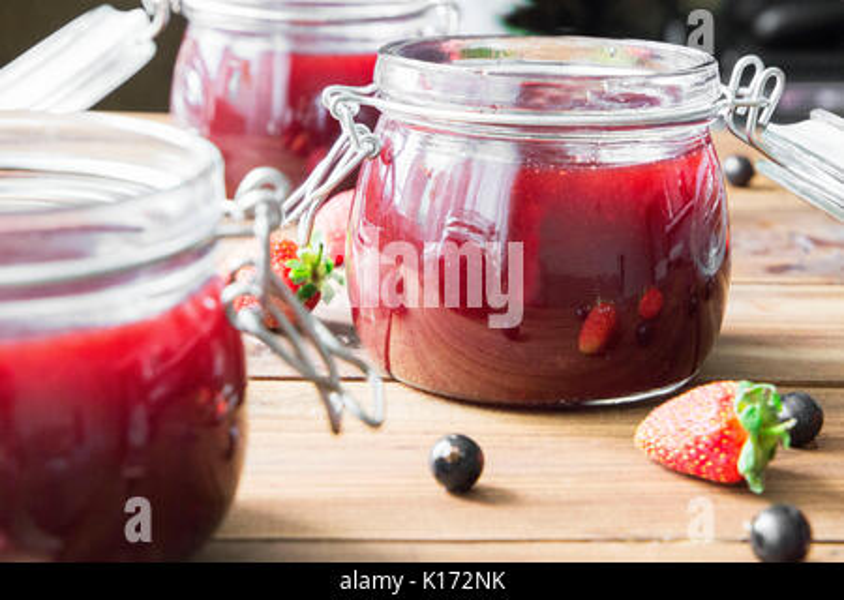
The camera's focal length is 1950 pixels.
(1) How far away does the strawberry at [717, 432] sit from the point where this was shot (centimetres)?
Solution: 45.6 centimetres
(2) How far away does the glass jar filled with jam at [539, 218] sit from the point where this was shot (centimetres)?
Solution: 48.2 centimetres
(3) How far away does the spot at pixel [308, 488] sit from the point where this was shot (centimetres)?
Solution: 44.8 centimetres
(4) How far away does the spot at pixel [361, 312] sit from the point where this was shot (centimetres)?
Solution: 52.0 centimetres
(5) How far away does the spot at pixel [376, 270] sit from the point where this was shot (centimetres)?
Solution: 51.2 centimetres
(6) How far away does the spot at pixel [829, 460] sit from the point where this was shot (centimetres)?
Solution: 47.3 centimetres
